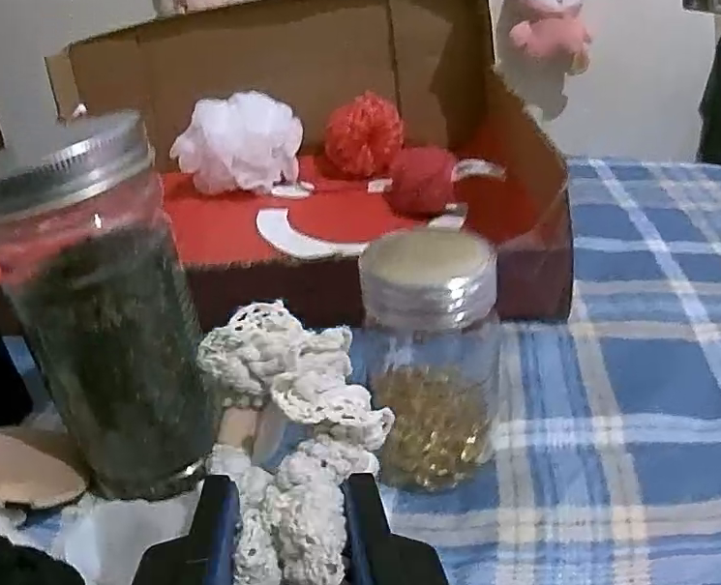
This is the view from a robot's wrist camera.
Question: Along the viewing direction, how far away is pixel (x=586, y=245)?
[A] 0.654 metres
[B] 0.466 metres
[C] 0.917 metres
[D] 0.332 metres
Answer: [D] 0.332 metres

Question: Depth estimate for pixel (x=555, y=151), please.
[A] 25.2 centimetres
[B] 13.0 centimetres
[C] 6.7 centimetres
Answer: [A] 25.2 centimetres

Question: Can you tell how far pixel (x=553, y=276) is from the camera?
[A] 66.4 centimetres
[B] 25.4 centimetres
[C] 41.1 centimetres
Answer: [B] 25.4 centimetres

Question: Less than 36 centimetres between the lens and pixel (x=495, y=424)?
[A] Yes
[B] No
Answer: [A] Yes

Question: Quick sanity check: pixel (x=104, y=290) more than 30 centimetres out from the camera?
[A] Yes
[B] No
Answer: [B] No

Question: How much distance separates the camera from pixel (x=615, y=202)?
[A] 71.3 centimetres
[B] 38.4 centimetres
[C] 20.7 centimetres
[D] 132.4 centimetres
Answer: [B] 38.4 centimetres

